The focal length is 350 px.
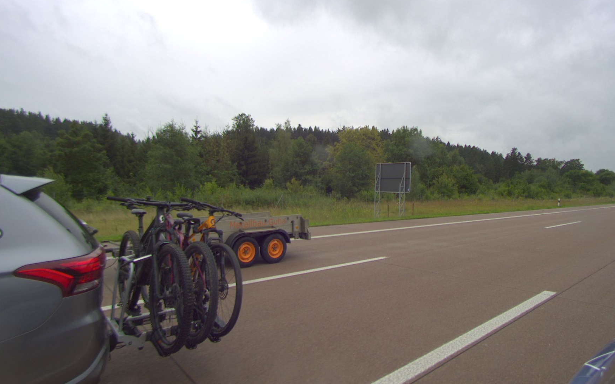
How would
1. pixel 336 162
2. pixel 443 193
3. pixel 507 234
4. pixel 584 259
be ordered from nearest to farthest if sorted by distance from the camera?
pixel 584 259 → pixel 507 234 → pixel 336 162 → pixel 443 193

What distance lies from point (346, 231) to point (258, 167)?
49.5m

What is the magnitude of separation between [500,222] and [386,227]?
6.85 metres

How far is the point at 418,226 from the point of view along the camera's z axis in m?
15.6

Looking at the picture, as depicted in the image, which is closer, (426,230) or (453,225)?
(426,230)

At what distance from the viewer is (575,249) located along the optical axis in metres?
9.31

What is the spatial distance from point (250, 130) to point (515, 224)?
161ft

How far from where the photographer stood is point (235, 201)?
30.7 meters

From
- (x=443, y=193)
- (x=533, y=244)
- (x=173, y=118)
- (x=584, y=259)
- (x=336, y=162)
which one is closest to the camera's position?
(x=584, y=259)

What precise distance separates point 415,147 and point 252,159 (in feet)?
94.6

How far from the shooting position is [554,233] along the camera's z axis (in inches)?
493

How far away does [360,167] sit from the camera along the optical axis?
4685 centimetres

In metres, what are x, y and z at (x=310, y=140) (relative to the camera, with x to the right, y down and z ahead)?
(0.37, -6.57, 46.34)

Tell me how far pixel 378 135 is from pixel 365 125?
2661 mm

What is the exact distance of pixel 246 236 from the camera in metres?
7.31

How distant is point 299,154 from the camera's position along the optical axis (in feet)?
152

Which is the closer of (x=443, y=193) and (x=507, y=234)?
(x=507, y=234)

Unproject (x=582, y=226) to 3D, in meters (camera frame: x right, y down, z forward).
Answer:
(12.30, 1.50, 15.36)

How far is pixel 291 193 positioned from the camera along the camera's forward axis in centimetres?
3416

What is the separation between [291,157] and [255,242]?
38.2m

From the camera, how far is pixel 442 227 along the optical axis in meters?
14.7

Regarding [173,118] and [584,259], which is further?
[173,118]

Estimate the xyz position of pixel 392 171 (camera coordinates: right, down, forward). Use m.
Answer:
(6.04, -1.42, 24.79)
